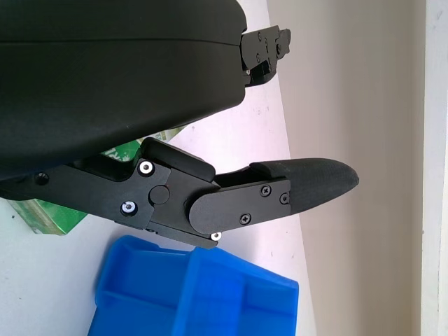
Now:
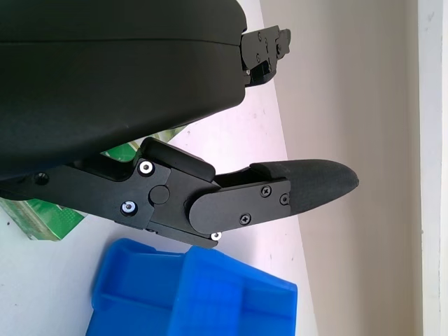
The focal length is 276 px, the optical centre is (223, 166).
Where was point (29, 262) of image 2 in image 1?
[33, 256]
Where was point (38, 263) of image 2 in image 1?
[42, 257]
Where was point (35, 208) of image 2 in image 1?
[40, 203]
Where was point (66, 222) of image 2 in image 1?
[71, 217]
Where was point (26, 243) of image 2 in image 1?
[31, 237]
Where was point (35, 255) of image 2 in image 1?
[39, 250]
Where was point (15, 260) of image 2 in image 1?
[19, 254]
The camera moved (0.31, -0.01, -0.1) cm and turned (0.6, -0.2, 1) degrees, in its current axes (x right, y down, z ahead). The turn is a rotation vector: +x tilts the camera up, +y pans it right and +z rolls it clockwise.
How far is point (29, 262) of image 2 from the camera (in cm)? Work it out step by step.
Match in image 1: (33, 256)
Lens distortion: small
Without the rotation = (33, 256) rotated by (-0.6, 0.2, -1) degrees = (35, 262)
Disparity in x = 35 − 29 = 6 px, too small to triangulate
Estimated depth ≈ 9.4 cm
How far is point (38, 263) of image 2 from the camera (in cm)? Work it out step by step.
Match in image 1: (42, 257)
Lens distortion: small
Without the rotation = (42, 257) rotated by (-0.6, 0.2, -1) degrees = (44, 263)
Disparity in x = 44 − 38 = 6 px, too small to triangulate
Estimated depth ≈ 9.6 cm
